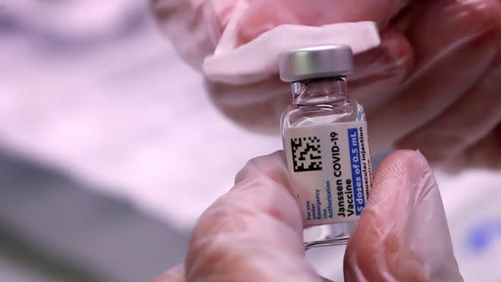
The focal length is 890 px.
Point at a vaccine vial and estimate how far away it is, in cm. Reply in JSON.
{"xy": [326, 142], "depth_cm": 16.1}
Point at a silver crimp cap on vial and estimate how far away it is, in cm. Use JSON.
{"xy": [315, 62], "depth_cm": 16.1}
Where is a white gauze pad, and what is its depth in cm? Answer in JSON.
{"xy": [275, 44], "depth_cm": 16.9}
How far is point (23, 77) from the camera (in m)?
0.250
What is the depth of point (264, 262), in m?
0.146
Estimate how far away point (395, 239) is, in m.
0.160
